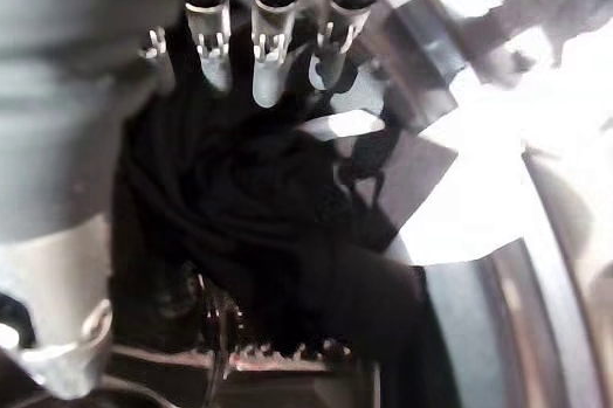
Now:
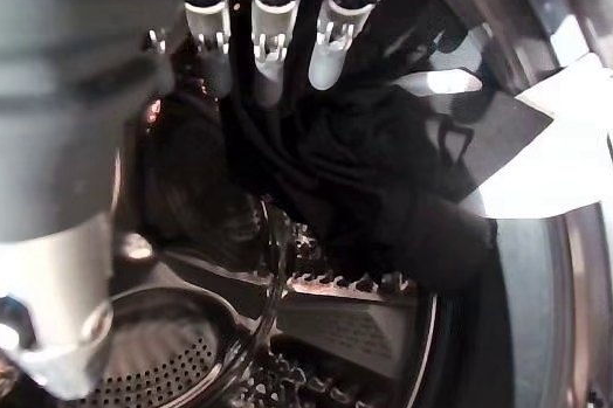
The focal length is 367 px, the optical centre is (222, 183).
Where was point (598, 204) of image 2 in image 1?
[521, 240]
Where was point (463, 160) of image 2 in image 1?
[379, 205]
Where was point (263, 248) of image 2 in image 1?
[201, 321]
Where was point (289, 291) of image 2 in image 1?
[232, 370]
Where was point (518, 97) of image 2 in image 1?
[422, 134]
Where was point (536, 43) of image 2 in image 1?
[426, 79]
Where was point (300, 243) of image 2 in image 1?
[239, 311]
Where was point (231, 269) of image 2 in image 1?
[165, 351]
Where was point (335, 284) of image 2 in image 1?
[279, 356]
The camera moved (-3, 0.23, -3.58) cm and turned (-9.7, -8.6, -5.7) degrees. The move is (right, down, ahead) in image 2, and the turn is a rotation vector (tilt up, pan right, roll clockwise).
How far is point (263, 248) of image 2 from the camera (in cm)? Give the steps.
Match in image 1: (201, 321)
Lens distortion: small
With the camera's turn undone = (201, 321) rotated by (9.7, 8.6, 5.7) degrees = (246, 254)
Disparity in x = 246 - 263 = -17 px
Pixels from centre = 246 - 222 = 24 px
Depth = (focal length * move right - pixels from centre * move ahead) / disparity = (367 * (-3) - 24 * (-3.58)) / (-17) = (-1101 - (-85.92)) / (-17) = -1015.08 / (-17) = 59.7 cm
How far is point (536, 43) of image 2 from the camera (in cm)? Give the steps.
Match in image 1: (426, 79)
Lens distortion: small
With the camera's turn undone = (426, 79) rotated by (9.7, 8.6, 5.7) degrees = (538, 20)
Disparity in y = 20 - 43 = -23 px
Pixels from centre = 20 - 183 = -163 px
Depth = (focal length * move down - pixels from centre * move ahead) / disparity = (367 * 0.23 - (-163) * (-3.58)) / (-23) = (84.41 - 583.54) / (-23) = -499.13 / (-23) = 21.7 cm
